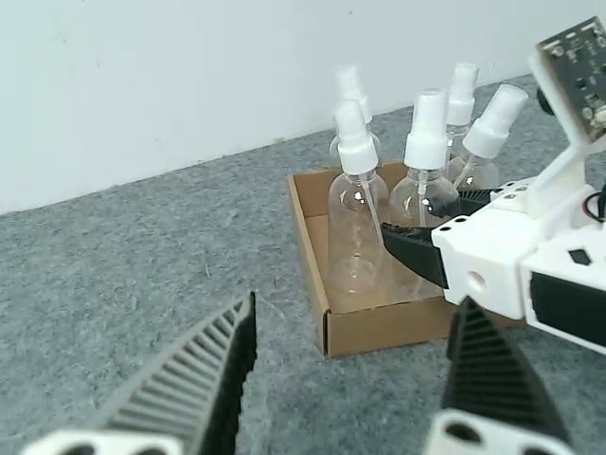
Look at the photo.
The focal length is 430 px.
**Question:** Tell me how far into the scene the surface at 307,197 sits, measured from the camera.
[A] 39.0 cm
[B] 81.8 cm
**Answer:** A

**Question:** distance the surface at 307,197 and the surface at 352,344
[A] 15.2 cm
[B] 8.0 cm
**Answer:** A

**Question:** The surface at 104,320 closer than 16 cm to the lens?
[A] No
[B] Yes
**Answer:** A

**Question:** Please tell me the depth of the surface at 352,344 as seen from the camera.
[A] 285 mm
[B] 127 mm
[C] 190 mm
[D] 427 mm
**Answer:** A

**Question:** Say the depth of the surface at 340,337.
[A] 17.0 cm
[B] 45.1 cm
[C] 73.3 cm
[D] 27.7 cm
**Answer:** D

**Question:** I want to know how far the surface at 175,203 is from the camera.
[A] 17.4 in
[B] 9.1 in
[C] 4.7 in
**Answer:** A

